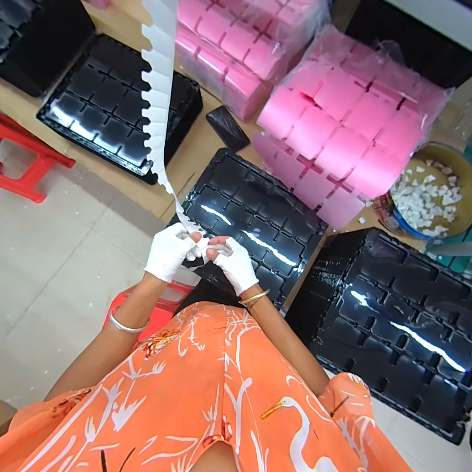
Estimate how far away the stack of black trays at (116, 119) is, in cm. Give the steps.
Edges: (66, 73), (183, 140)
Real size ~ 43.2 cm
Size in pixels = sqrt((183 - 66)**2 + (140 - 73)**2) = 135 px
Focal length ~ 200 px
Distance = focal length * real size / size in pixels = 200 * 43.2 / 135 = 64.0 cm
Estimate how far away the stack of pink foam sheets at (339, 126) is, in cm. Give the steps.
Edges: (388, 56), (296, 197)
Real size ~ 40.8 cm
Size in pixels = sqrt((388 - 296)**2 + (197 - 56)**2) = 168 px
Distance = focal length * real size / size in pixels = 200 * 40.8 / 168 = 48.6 cm
